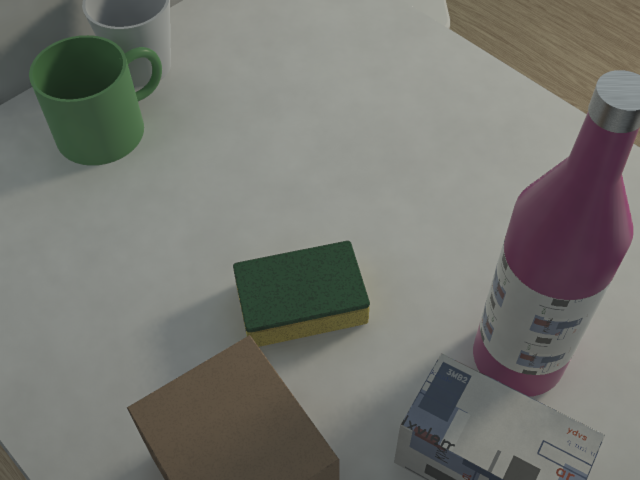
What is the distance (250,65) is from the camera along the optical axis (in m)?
0.880

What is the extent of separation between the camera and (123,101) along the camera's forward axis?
76.3 centimetres

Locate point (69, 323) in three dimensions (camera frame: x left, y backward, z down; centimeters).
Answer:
(21.5, -69.7, 7.2)

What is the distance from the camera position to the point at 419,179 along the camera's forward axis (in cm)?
78.4

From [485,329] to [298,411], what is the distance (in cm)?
16.8

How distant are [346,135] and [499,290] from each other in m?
0.300

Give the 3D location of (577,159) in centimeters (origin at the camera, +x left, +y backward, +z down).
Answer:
(-14.8, -46.5, -4.6)

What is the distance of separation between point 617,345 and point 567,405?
2.91 inches

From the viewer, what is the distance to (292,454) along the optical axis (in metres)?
0.530

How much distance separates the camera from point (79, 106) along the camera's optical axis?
0.734m

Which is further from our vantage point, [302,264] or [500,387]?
[302,264]

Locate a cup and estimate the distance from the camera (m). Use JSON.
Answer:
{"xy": [134, 35], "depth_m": 0.795}

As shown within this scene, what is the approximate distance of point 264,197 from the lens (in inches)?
30.46

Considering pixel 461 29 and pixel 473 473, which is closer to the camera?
pixel 473 473

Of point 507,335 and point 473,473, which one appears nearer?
point 473,473

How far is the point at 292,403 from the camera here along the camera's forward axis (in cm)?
55.0

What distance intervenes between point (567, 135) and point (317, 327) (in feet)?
1.107

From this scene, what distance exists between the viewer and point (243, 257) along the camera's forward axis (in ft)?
2.408

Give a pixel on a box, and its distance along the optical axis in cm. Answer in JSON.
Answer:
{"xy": [489, 432], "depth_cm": 55.7}
